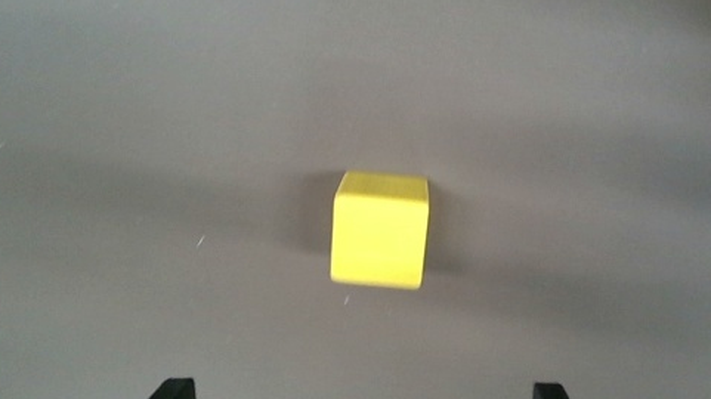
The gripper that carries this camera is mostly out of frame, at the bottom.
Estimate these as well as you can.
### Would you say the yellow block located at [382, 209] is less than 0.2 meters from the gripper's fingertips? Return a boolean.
True

